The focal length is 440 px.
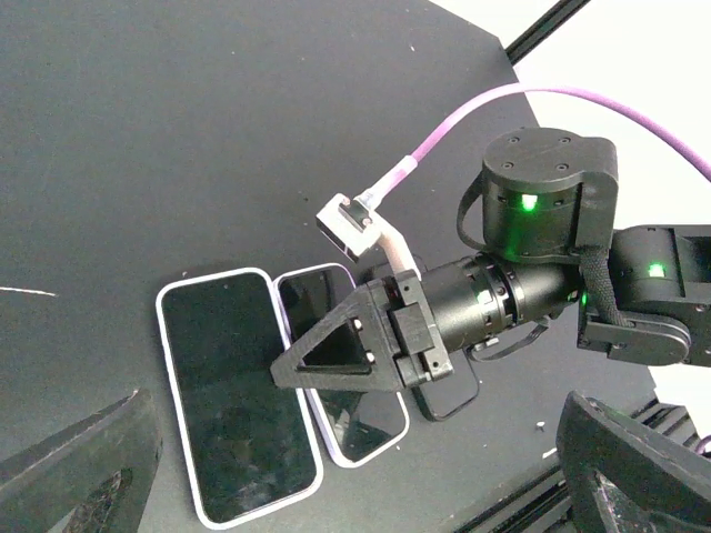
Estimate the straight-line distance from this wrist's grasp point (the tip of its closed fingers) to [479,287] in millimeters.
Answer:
187

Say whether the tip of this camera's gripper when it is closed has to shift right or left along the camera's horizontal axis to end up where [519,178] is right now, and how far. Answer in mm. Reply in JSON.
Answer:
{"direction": "right", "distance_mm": 81}

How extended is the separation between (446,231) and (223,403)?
0.317 meters

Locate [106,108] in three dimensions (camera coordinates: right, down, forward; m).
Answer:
(-0.182, -0.117, 0.313)

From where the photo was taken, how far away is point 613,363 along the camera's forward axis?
24.42 inches

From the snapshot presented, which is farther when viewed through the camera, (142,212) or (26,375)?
(142,212)

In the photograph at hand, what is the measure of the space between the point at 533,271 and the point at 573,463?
0.628 feet

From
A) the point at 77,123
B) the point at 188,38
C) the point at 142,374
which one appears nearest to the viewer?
the point at 142,374

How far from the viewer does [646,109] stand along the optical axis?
728 millimetres

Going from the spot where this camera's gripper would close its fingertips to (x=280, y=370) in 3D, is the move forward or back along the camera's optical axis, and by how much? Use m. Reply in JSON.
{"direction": "forward", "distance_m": 0.177}

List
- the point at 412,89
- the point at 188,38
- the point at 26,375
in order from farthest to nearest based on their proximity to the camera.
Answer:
the point at 412,89, the point at 188,38, the point at 26,375

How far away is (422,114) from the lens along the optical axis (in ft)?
1.861

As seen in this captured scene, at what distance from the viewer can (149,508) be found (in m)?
0.239

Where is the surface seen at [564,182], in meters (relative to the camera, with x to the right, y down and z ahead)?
(0.102, -0.043, 0.213)

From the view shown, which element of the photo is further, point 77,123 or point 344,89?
point 344,89

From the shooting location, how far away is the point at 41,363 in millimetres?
235

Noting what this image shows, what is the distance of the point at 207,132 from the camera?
35.7cm

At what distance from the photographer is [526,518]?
404mm

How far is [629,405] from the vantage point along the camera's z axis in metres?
0.609

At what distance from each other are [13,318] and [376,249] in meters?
0.281

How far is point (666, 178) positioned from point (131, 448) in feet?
2.804

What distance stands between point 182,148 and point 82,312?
14.8cm

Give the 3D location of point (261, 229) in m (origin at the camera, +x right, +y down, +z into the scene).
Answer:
(-0.077, -0.033, 0.353)

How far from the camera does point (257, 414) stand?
28.6 cm

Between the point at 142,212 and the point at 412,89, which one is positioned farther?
the point at 412,89

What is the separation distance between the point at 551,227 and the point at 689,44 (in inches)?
27.52

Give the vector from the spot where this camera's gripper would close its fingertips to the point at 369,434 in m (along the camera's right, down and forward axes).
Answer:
(0.009, 0.091, 0.233)
